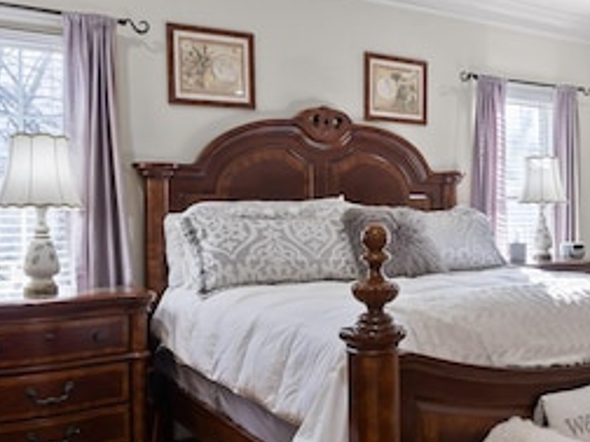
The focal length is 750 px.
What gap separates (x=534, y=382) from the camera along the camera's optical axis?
2.29 metres

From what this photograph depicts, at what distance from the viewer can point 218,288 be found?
3.44 meters

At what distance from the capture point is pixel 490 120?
510cm

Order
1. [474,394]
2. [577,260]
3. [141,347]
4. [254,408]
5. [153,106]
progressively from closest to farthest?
[474,394]
[254,408]
[141,347]
[153,106]
[577,260]

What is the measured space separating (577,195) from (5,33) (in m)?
3.86

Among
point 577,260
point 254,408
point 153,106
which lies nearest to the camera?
point 254,408

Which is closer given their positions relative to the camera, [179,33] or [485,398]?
[485,398]

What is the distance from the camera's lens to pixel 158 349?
12.6ft

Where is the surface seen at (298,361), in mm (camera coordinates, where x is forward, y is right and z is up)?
(2350, 21, -441)

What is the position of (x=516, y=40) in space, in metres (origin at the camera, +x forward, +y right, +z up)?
(5.33, 1.62, 1.32)

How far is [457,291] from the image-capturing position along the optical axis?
104 inches

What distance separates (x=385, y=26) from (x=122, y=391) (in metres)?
2.76

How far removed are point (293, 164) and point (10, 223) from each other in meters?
1.47

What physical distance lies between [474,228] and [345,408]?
226 centimetres

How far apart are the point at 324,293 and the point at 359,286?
3.42 ft

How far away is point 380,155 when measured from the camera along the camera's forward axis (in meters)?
4.70

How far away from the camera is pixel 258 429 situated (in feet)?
9.00

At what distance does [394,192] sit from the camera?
4.70m

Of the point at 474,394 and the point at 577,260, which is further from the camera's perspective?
the point at 577,260

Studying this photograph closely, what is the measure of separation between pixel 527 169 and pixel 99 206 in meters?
2.77

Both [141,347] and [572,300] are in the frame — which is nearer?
[572,300]

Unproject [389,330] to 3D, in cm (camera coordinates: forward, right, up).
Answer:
(192, 25, -29)

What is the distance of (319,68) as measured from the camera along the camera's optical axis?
461 cm
